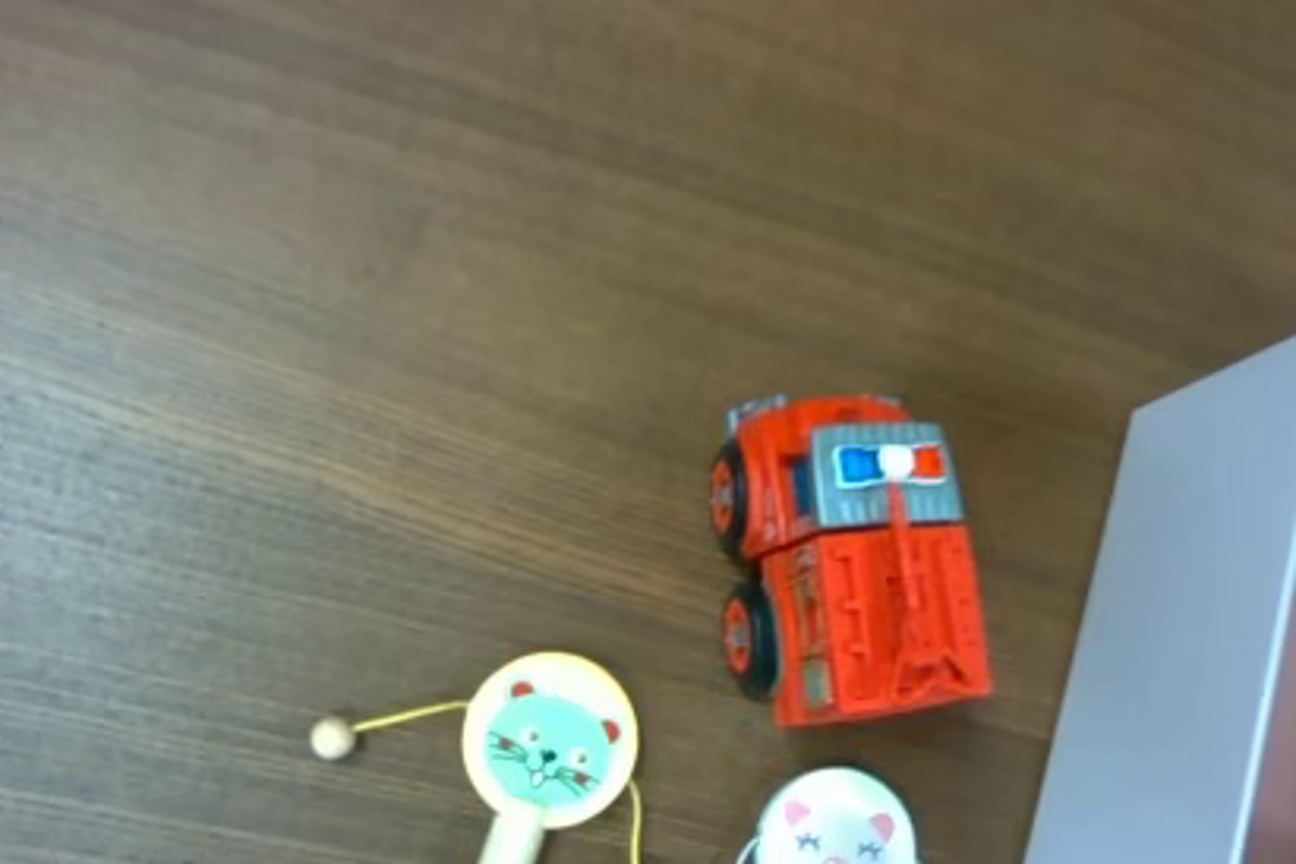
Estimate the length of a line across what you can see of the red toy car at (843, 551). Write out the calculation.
Real span ≈ 8.9 cm
Opposite edges: (824, 398), (864, 717)
Span in the image = sqrt((864 - 824)^2 + (717 - 398)^2) = 321 px
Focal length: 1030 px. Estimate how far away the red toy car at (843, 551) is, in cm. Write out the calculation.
Depth = focal length * real span / span in the image = 1030 * 8.9 / 321 = 28.6 cm
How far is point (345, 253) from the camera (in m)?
0.316
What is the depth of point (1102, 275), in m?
0.384
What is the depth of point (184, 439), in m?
0.294
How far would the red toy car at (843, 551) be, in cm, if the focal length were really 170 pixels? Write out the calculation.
Depth = focal length * real span / span in the image = 170 * 8.9 / 321 = 4.7 cm
